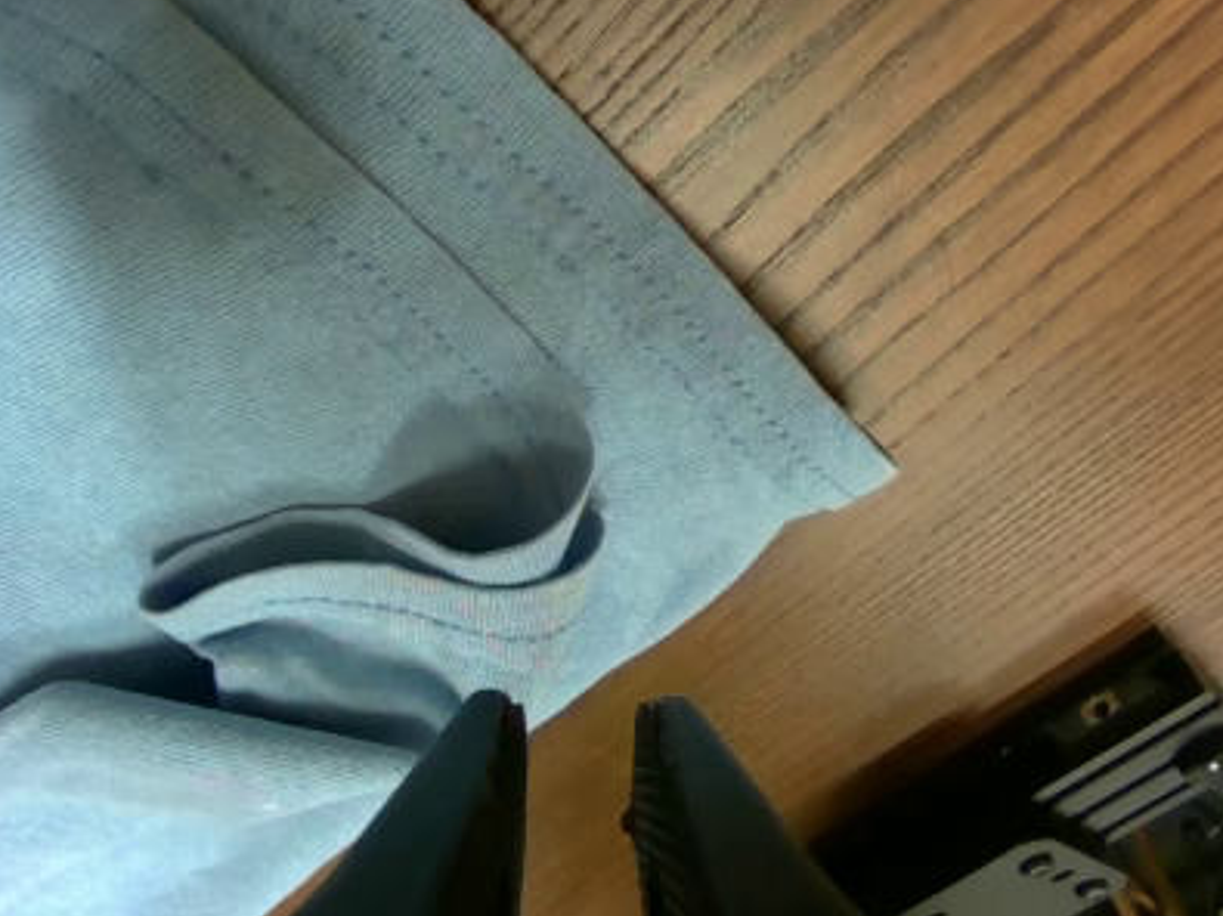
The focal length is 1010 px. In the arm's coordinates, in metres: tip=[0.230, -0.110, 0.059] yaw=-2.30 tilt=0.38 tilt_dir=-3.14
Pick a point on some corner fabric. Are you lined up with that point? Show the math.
Corner fabric: pixel (202, 410)
Going straight down, the gripper lands at: (465, 359)
Error right in the image ~ -0.035 m
Error up in the image ~ -0.002 m
Image right, in the arm's axes = (cos(yaw), sin(yaw)) = (cos(-2.30), sin(-2.30)) = (-0.666, -0.746)
Image up, in the arm's axes = (-sin(yaw), cos(yaw)) = (0.746, -0.666)
Move = error right * image right + error up * image up = -0.035 * (-0.666, -0.746) + (-0.002) * (0.746, -0.666) = (0.022, 0.027) m
New position = tip + move = (0.230, -0.110) + (0.022, 0.027) = (0.252, -0.083) m
Distance to move = sqrt(0.022**2 + 0.027**2) = 0.035 m
Lined up (within 0.02 m)? 0.035 >= 0.02, so no
